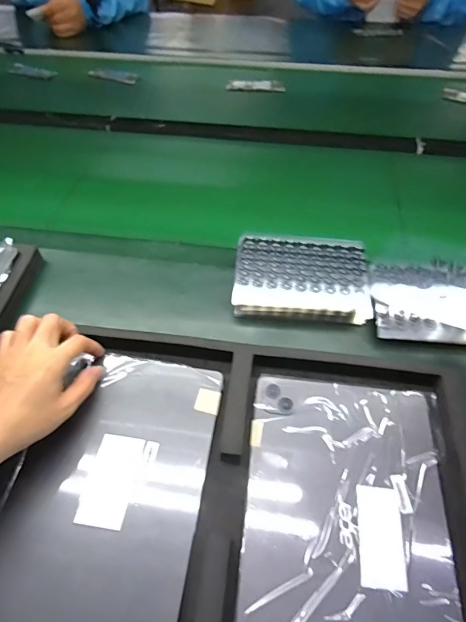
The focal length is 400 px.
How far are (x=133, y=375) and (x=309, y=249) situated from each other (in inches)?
10.06

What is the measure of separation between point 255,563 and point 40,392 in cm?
22.7

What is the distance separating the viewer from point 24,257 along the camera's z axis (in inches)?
19.64

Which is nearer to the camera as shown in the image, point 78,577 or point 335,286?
point 78,577

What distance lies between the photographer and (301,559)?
1.027 feet

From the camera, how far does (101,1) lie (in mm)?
1072

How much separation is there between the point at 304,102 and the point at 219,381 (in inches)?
33.24

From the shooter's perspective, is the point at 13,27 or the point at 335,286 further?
the point at 13,27

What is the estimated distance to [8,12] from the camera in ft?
4.36

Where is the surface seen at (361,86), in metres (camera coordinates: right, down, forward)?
(0.301, -0.525, 0.967)

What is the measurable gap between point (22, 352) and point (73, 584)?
19.6 centimetres

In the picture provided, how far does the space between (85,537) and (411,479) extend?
285mm

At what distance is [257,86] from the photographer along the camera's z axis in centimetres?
89.2

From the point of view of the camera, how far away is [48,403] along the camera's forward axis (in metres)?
0.33

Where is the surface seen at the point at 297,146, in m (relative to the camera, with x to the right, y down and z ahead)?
(0.118, -0.302, 0.750)

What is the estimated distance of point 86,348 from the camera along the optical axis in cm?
39.2

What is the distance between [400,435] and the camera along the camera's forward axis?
0.37 m

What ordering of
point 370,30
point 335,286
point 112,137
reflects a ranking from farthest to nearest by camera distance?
point 370,30, point 112,137, point 335,286

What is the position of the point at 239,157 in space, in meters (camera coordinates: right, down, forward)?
(0.010, -0.285, 0.755)

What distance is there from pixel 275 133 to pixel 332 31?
0.80m

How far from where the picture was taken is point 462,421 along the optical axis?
0.36 m

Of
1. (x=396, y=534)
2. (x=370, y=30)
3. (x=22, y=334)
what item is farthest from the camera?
(x=370, y=30)

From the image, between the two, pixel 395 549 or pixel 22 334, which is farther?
pixel 22 334
